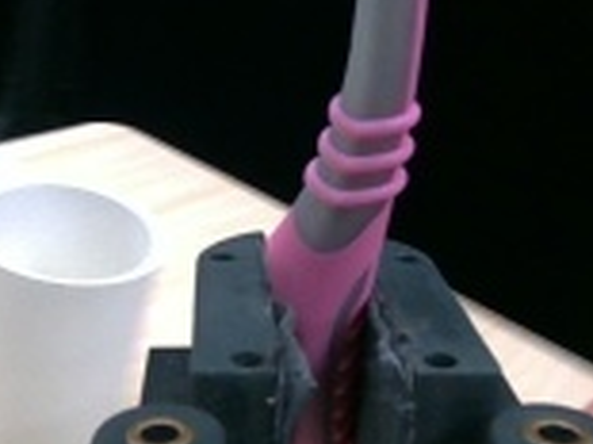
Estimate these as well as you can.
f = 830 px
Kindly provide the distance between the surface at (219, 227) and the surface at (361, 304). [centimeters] 45.9
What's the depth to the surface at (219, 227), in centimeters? 54.7
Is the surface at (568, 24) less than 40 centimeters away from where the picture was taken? no
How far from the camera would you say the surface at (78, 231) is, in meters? 0.344
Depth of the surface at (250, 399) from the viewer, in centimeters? 7.5
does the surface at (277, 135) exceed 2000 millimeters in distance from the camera no
